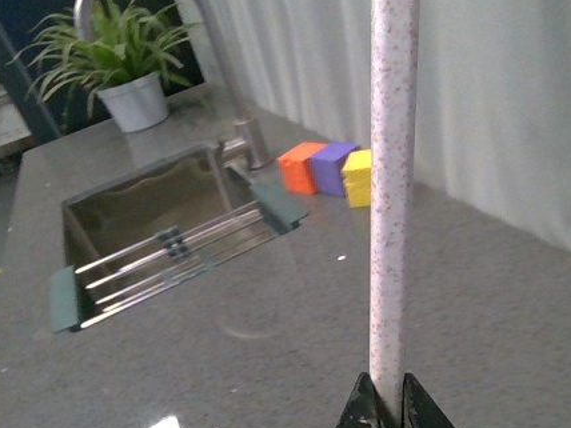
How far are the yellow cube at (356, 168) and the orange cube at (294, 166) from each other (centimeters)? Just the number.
13.2
